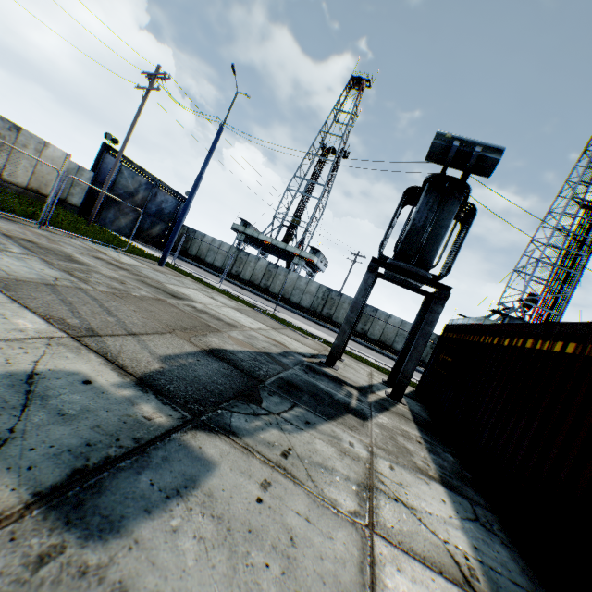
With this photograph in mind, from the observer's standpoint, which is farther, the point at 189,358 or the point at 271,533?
the point at 189,358

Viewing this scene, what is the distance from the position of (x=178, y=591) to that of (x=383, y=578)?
1533mm

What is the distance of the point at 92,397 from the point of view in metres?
2.76

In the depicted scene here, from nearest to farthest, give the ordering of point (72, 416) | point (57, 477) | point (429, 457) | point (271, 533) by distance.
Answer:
point (57, 477), point (271, 533), point (72, 416), point (429, 457)

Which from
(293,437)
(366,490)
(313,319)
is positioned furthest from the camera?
(313,319)

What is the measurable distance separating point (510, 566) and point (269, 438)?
2.80 m

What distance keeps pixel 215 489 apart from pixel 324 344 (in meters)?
11.5

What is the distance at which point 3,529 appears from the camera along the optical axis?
1.48 meters

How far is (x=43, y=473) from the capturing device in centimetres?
185

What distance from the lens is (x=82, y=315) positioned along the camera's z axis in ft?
14.9

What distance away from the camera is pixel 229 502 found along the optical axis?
2.27 meters

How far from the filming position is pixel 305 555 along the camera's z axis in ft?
6.91

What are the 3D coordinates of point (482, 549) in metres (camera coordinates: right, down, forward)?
(1.98, 2.69, 3.14)

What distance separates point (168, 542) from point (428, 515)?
9.57 ft

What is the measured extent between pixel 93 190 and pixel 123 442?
27.0 meters

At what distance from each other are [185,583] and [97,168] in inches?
1108

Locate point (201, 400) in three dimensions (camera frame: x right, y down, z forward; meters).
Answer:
(-1.15, 1.27, 3.59)

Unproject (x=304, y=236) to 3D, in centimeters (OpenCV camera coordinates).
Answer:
(131, -889, 4412)

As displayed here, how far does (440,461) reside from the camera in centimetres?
525

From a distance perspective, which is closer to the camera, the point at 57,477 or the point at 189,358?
the point at 57,477

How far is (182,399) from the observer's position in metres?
3.45

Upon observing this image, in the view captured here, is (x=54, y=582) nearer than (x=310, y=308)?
Yes

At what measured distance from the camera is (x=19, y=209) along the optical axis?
37.0ft
